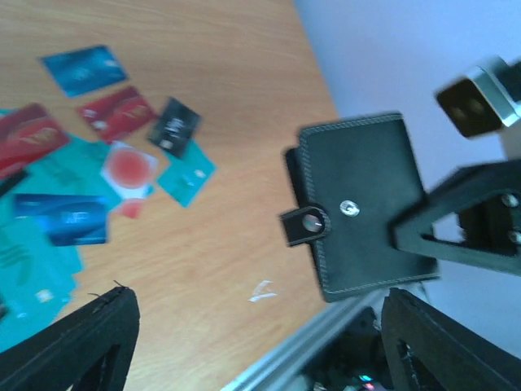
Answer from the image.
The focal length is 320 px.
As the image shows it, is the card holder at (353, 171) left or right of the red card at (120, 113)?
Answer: Right
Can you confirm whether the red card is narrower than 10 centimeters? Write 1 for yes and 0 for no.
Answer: 1
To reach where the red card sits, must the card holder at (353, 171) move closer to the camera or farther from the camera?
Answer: Farther
